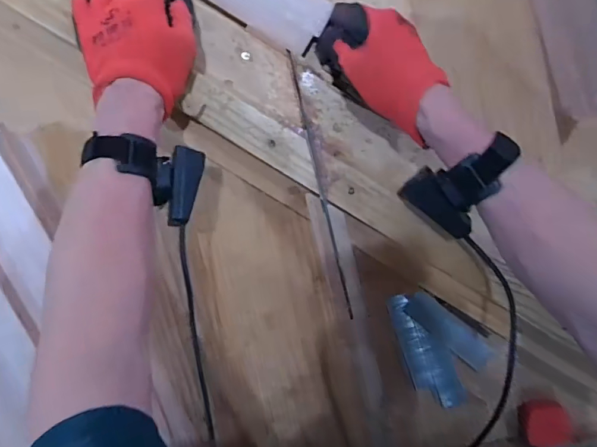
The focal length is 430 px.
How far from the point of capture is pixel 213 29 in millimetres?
437

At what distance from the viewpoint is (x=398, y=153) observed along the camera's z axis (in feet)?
1.434

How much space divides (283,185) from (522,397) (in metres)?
0.366

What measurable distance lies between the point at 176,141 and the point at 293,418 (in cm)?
34.9

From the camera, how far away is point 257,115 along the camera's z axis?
42.9cm

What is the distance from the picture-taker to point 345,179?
17.13 inches

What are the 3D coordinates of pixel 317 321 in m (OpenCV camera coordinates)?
(0.021, 0.112, 0.495)

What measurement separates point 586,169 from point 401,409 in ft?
1.107

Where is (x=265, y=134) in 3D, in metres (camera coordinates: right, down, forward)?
(-0.033, -0.089, 0.432)

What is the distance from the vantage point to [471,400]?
1.648 ft

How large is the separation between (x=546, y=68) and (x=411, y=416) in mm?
411

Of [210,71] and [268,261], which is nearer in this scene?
[210,71]

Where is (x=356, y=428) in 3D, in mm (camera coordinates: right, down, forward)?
(67, 235, 496)

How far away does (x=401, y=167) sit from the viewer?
43.8cm

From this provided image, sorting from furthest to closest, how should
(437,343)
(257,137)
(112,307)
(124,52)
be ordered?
1. (437,343)
2. (257,137)
3. (124,52)
4. (112,307)

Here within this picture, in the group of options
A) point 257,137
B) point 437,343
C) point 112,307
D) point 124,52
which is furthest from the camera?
point 437,343

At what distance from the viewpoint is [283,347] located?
1.649 ft

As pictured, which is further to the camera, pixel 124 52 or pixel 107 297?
pixel 124 52

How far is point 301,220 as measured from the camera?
1.578ft

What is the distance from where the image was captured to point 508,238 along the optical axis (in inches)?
13.55

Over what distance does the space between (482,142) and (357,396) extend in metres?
0.303

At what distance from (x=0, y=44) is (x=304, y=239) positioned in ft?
1.256

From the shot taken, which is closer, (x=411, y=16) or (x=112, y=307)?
(x=112, y=307)
